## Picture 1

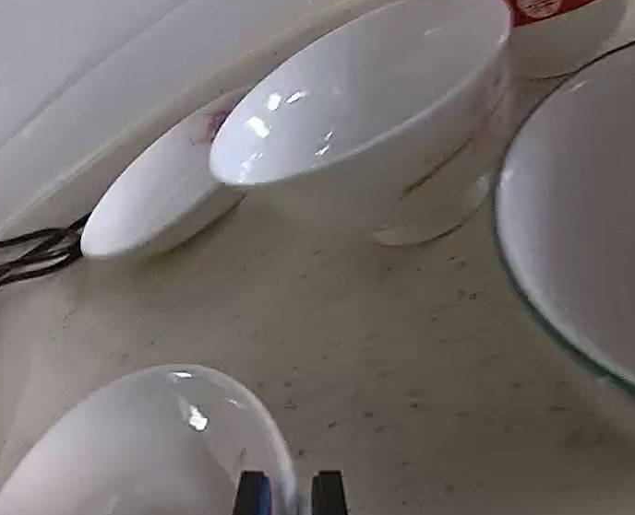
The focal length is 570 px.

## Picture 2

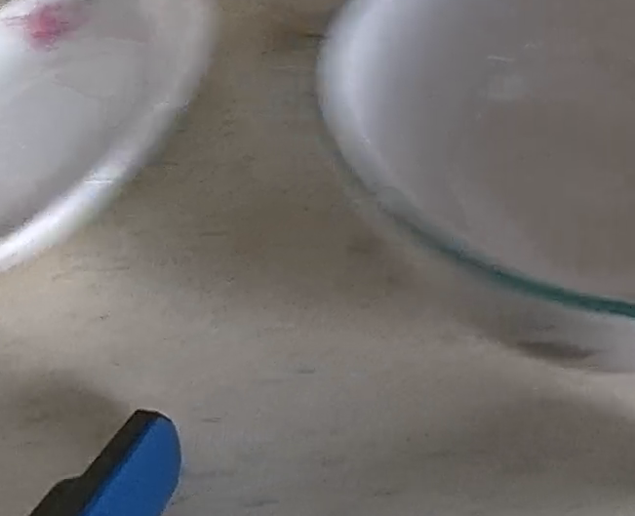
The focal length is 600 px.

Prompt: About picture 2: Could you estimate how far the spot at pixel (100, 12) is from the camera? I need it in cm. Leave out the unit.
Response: 23.0

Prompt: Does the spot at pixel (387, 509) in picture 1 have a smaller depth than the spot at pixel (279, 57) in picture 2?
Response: Yes

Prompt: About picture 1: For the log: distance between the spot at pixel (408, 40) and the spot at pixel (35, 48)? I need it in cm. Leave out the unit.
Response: 29.7

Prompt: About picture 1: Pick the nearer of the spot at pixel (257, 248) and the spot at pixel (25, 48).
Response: spot at pixel (257, 248)

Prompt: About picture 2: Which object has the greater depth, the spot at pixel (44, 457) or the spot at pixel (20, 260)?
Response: spot at pixel (20, 260)

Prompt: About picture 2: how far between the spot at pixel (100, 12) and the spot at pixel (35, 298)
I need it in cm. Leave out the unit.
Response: 13.5

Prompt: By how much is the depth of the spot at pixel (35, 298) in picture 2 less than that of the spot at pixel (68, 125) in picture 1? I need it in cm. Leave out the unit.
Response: 24.8

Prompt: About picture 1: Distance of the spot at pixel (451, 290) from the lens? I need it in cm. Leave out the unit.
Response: 17.0

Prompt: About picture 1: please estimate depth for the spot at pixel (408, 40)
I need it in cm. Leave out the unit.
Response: 20.3

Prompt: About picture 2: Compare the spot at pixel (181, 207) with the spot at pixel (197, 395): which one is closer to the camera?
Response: spot at pixel (197, 395)

